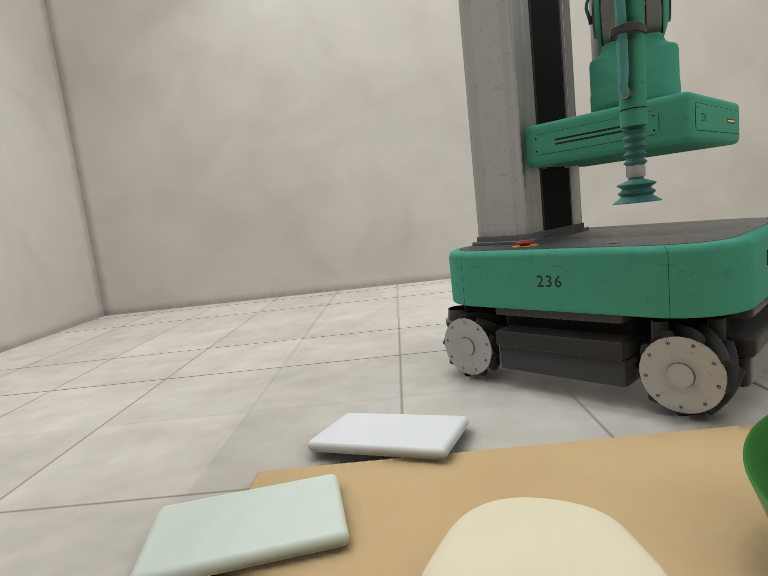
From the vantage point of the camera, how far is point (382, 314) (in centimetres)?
184.9

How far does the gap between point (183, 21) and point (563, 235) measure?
2181mm

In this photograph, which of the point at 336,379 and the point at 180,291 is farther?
the point at 180,291

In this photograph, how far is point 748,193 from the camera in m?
2.486

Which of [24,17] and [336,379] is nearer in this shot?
[336,379]

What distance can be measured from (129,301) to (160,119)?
3.001 ft

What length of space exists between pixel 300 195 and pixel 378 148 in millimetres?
442

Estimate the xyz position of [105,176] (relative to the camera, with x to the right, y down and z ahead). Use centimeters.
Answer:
(-136.4, -54.6, 253.8)

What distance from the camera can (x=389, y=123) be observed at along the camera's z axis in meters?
2.474

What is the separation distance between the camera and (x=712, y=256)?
0.730m

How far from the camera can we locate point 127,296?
2622 mm

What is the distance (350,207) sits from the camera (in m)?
2.535

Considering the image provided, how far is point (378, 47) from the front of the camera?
2.426 meters

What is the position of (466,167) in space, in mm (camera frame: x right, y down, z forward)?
(397, -581, 2496)

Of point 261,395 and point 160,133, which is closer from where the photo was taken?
point 261,395

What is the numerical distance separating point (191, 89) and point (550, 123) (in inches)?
80.16

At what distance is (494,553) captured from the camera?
384mm

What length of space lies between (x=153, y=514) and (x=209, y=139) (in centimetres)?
215.9

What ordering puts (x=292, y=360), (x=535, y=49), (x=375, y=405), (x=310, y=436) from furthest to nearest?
1. (x=292, y=360)
2. (x=535, y=49)
3. (x=375, y=405)
4. (x=310, y=436)

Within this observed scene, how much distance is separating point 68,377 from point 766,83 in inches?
121.18

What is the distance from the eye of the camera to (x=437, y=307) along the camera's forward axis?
6.114ft

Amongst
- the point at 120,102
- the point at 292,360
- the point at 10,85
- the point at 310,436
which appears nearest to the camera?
the point at 310,436

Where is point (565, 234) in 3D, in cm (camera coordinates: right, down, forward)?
(39.5, -11.7, 112.9)
